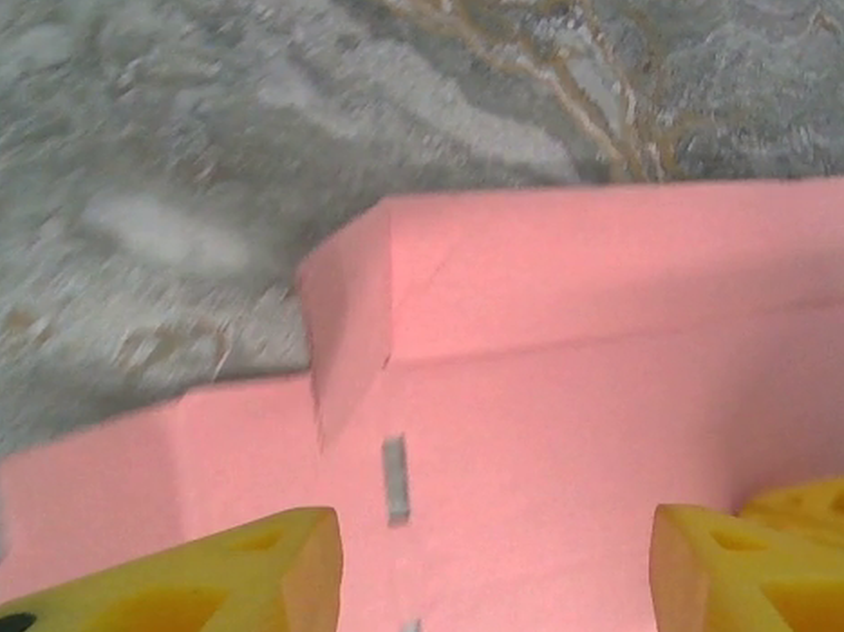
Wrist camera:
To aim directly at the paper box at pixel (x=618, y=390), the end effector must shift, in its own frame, down.
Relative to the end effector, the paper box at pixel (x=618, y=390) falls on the right.
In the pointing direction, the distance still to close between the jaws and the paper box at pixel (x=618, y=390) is 0.09 metres.
